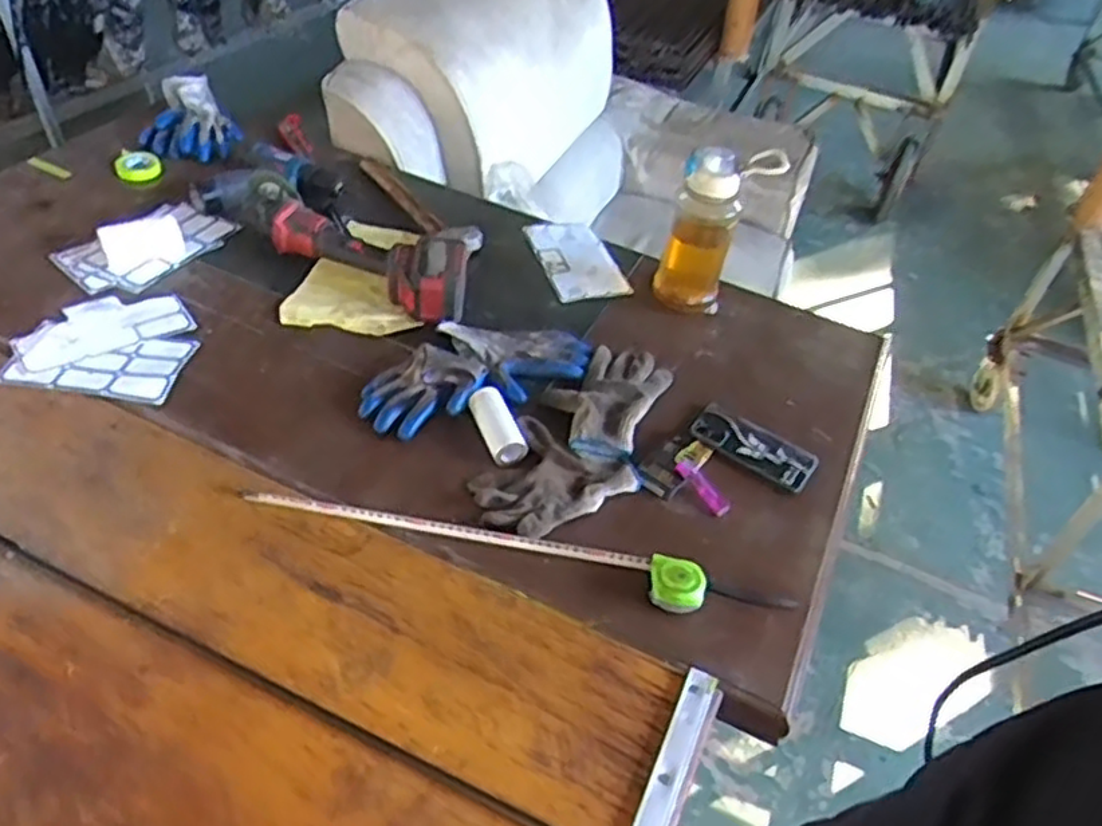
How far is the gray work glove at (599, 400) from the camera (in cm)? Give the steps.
Opposite edges: (626, 349), (570, 446)
Actual size ≈ 14.4 cm
Size in pixels = √((626 - 570)² + (446 - 349)²) = 112 px
Focal length ≈ 820 px
Distance from the camera = focal length × actual size / size in pixels = 820 × 14.4 / 112 = 105.4 cm
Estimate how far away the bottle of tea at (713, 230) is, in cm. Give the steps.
Opposite edges: (768, 149), (685, 312)
Actual size ≈ 25.9 cm
Size in pixels = √((768 - 685)² + (312 - 149)²) = 183 px
Distance from the camera = focal length × actual size / size in pixels = 820 × 25.9 / 183 = 116.1 cm
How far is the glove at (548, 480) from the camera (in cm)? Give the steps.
Opposite edges: (519, 423), (640, 484)
Actual size ≈ 15.7 cm
Size in pixels = √((640 - 519)² + (484 - 423)²) = 136 px
Distance from the camera = focal length × actual size / size in pixels = 820 × 15.7 / 136 = 94.7 cm
